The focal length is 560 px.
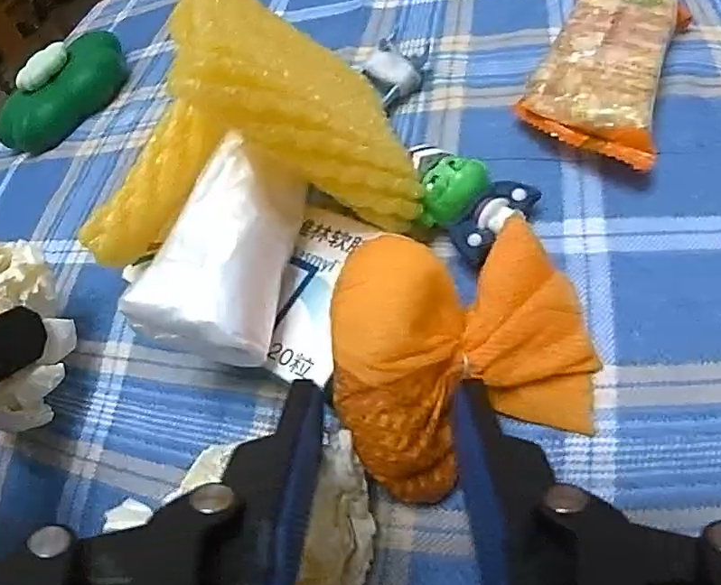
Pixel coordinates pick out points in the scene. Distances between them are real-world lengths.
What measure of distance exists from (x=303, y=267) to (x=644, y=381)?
0.316 feet

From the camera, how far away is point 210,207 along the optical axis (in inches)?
5.35

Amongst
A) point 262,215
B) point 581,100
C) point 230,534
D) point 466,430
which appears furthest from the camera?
point 581,100

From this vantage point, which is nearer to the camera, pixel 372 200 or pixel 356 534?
pixel 356 534

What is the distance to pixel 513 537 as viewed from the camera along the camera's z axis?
72mm

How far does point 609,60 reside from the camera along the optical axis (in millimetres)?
162

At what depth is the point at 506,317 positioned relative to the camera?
0.127m

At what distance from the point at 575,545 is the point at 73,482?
161 mm

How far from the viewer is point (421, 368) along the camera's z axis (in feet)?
0.381

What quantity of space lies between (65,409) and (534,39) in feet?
0.773

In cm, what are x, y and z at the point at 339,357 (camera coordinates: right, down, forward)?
(-0.5, 1.4, 11.9)

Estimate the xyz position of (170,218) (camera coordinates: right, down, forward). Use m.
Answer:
(-0.052, -0.020, 0.145)

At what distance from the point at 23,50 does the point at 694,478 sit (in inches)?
62.11

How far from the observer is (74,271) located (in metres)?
0.216

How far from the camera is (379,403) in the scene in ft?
0.376

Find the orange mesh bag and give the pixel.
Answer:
[401,360]

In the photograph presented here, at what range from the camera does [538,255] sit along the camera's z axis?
0.425ft

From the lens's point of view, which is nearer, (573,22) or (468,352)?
(468,352)
